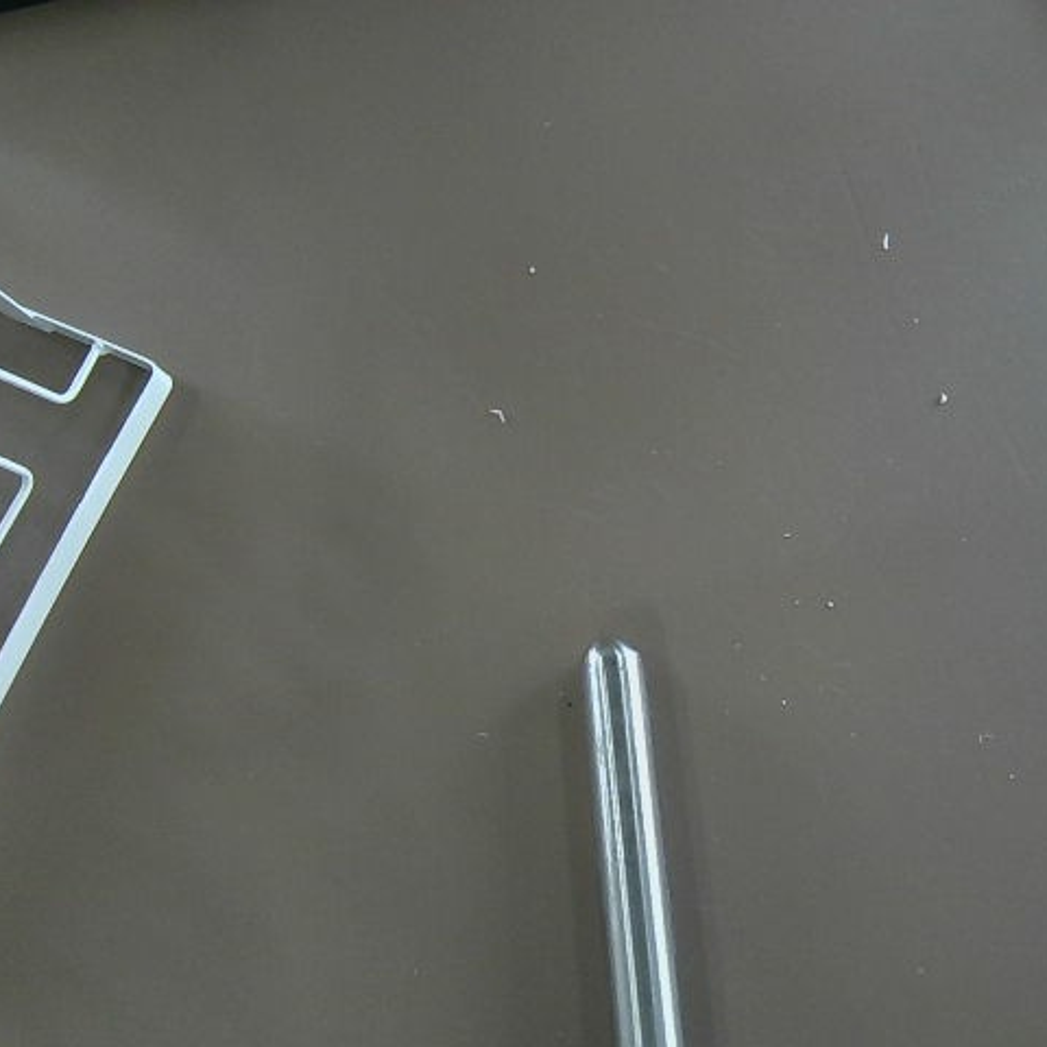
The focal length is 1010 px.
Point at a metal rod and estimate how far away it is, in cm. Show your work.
Position in the image: (620, 720)
Edges: (600, 848), (661, 842)
Span in pixels = sqrt((661 - 600)**2 + (848 - 842)**2) = 61 px
Physical span ~ 2.2 cm
Distance = focal length * physical span / span in pixels = 1010 * 2.2 / 61 = 36.4 cm
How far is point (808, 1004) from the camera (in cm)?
35.5
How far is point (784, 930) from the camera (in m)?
0.360
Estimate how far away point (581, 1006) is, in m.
0.352
